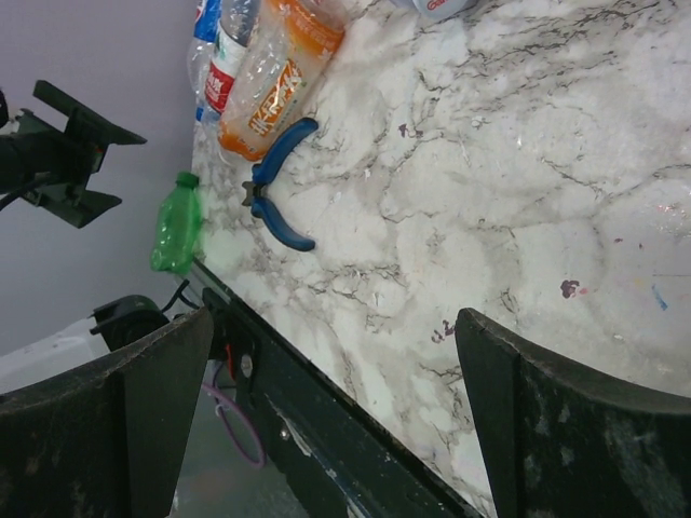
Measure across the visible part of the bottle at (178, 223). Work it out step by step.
Real size ≈ 15.7 cm
Edge pixels: (170, 270), (188, 172)
Size in the image = √((188 − 170)² + (270 − 172)²) = 100 px
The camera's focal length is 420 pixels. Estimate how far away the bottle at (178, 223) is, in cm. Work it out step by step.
Depth = focal length × real size ÷ size in the image = 420 × 15.7 ÷ 100 = 65.9 cm
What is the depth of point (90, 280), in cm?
71.5
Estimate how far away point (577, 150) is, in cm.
19.4
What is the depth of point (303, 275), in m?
0.40
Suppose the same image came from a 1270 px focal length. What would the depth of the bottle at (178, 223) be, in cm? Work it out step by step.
Depth = focal length × real size ÷ size in the image = 1270 × 15.7 ÷ 100 = 199.4 cm
